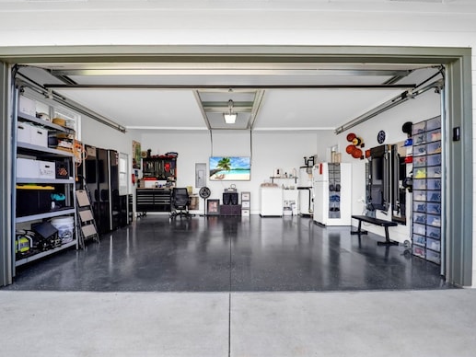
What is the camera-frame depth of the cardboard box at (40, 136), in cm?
375.0
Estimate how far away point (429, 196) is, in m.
3.824
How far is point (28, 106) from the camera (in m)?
3.476
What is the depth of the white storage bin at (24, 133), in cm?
343.0
